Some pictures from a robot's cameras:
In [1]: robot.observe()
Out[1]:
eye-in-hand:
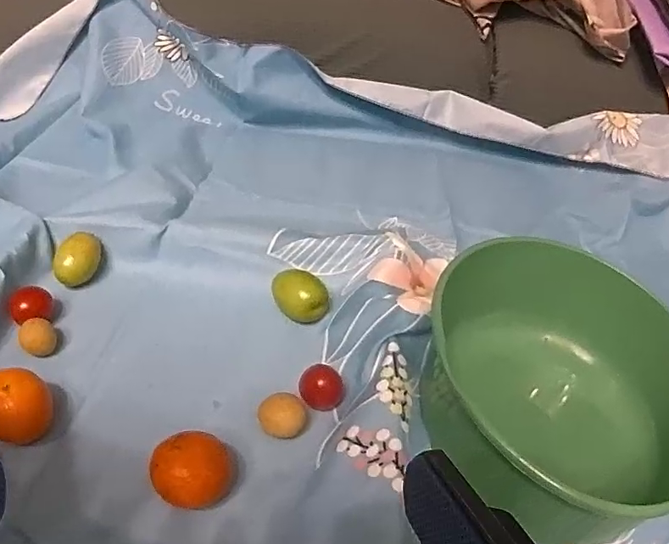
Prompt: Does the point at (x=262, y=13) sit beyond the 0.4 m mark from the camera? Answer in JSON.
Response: {"estimate": true}

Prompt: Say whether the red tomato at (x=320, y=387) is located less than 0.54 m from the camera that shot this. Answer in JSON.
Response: {"estimate": true}

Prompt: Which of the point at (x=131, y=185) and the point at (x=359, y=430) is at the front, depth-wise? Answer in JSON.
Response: {"estimate": "point at (x=359, y=430)"}

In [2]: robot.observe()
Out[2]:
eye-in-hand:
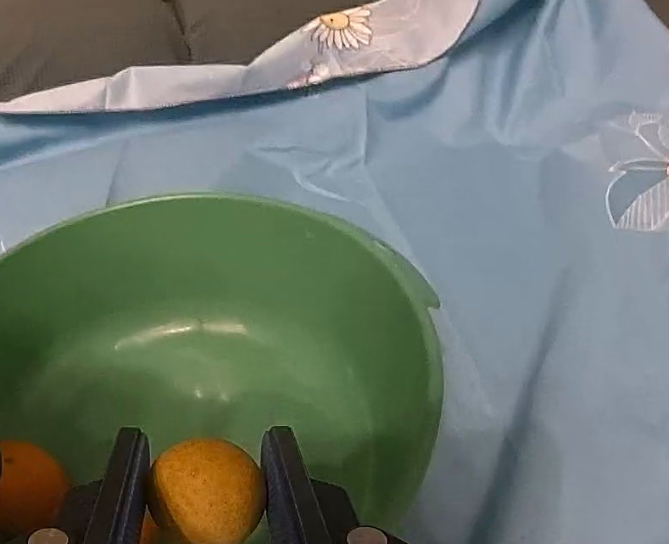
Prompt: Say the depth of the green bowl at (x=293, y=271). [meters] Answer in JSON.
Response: {"estimate_m": 0.245}

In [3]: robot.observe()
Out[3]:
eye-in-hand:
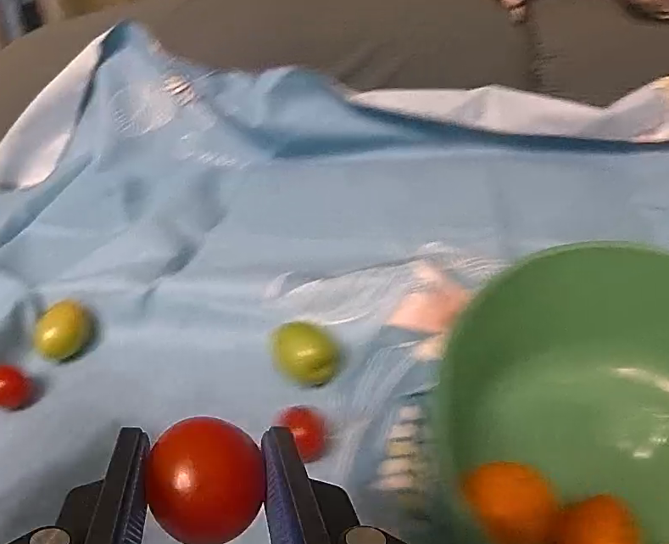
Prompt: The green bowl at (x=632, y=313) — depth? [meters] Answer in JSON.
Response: {"estimate_m": 0.255}

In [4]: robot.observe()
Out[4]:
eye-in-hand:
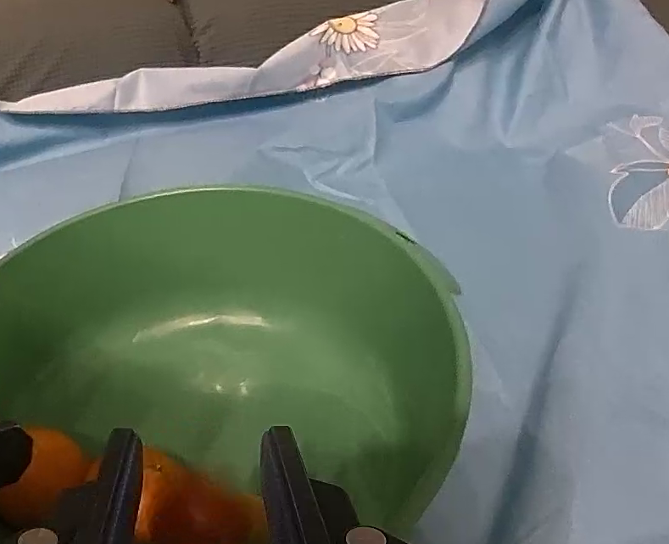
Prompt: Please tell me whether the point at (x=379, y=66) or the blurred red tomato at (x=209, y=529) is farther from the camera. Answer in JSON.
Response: {"estimate": "point at (x=379, y=66)"}

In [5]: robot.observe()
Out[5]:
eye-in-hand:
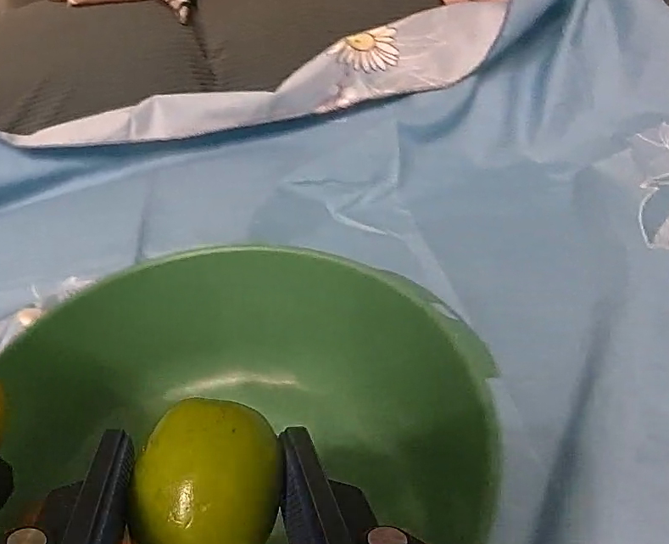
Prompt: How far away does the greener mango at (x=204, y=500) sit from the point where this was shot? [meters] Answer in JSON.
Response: {"estimate_m": 0.092}

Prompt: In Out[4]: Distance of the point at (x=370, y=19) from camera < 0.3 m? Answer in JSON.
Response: {"estimate": false}

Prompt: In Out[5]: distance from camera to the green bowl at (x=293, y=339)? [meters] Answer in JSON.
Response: {"estimate_m": 0.253}

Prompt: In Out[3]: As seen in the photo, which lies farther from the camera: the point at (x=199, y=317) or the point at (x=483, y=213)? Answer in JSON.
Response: {"estimate": "point at (x=483, y=213)"}

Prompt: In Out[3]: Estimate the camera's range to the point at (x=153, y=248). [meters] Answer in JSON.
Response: {"estimate_m": 0.388}

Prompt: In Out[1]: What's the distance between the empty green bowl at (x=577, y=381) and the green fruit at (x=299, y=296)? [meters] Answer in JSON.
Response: {"estimate_m": 0.217}

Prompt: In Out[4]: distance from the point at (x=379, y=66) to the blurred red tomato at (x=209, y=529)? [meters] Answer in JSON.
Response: {"estimate_m": 0.463}

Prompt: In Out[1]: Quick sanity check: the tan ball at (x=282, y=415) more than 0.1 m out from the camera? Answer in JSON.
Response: {"estimate": true}

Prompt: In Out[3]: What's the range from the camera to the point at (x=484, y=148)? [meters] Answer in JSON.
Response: {"estimate_m": 0.543}

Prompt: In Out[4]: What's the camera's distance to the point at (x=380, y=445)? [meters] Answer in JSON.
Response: {"estimate_m": 0.219}

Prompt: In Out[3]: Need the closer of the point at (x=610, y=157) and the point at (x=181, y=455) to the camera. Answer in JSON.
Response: {"estimate": "point at (x=181, y=455)"}

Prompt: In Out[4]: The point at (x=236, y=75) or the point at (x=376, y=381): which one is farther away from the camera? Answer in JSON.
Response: {"estimate": "point at (x=236, y=75)"}

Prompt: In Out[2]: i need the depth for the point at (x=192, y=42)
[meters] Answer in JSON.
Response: {"estimate_m": 0.524}

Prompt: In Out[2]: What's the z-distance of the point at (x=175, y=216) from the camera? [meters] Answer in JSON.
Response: {"estimate_m": 0.246}

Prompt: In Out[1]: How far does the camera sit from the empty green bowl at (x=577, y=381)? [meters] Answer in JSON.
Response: {"estimate_m": 0.354}

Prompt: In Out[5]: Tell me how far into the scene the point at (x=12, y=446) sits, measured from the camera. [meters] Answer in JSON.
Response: {"estimate_m": 0.192}

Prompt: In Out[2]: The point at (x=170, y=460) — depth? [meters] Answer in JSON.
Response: {"estimate_m": 0.103}

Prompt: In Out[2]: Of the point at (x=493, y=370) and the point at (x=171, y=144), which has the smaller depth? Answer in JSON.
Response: {"estimate": "point at (x=493, y=370)"}

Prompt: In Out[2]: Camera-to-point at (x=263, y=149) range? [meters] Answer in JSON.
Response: {"estimate_m": 0.393}

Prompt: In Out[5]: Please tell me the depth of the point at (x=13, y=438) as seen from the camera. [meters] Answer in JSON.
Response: {"estimate_m": 0.194}

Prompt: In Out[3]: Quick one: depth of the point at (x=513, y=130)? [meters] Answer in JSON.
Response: {"estimate_m": 0.521}

